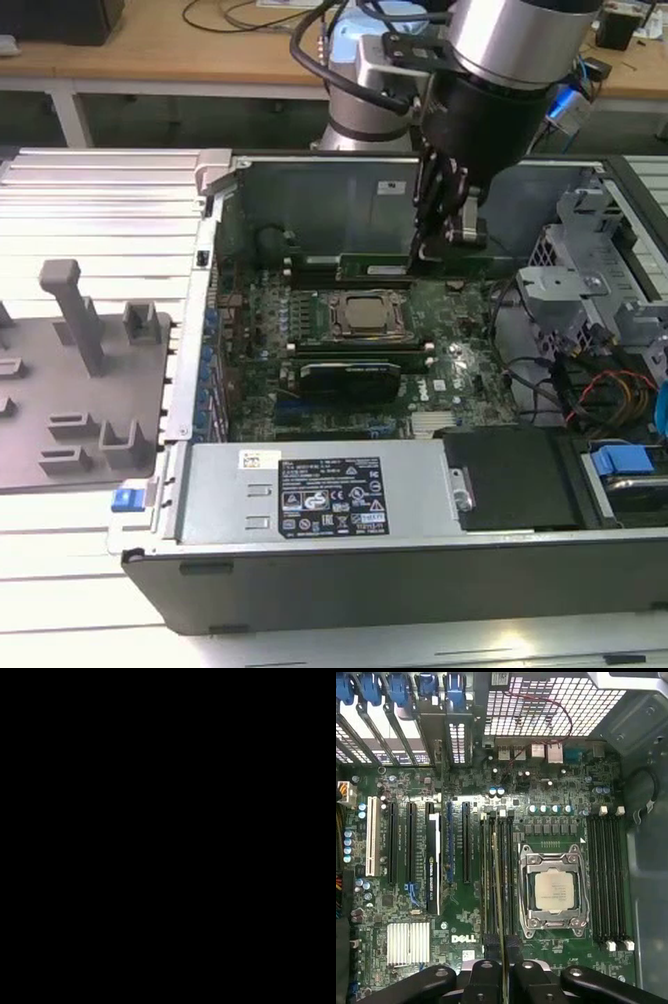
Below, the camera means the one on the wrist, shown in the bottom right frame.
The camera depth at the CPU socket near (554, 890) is 305 millimetres.
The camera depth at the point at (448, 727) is 228 millimetres.
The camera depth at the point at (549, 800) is 325 millimetres.
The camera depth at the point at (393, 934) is 277 millimetres.
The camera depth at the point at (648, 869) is 296 millimetres.
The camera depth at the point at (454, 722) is 222 millimetres.
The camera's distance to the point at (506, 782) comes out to 321 millimetres.
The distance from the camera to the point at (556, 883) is 306 millimetres.
